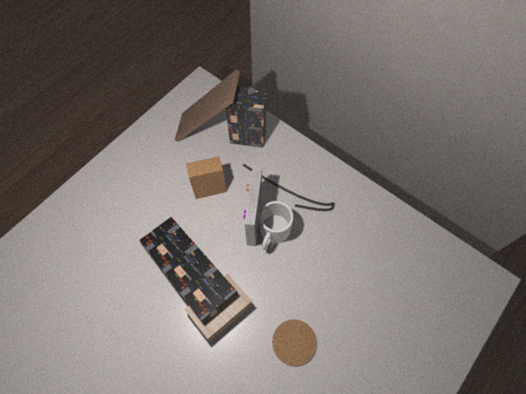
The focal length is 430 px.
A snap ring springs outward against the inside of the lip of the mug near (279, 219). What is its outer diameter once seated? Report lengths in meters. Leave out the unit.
0.065
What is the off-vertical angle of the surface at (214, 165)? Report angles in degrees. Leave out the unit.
90
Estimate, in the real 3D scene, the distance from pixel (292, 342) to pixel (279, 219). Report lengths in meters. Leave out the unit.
0.279
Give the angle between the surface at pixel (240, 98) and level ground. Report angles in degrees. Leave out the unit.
0
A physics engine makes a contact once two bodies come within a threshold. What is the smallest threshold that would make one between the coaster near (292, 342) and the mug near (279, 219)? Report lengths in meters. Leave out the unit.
0.159
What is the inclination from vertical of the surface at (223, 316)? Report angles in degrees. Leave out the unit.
89
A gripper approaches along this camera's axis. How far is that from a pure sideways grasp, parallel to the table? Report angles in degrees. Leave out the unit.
64
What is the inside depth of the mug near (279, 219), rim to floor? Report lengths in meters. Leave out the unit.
0.066
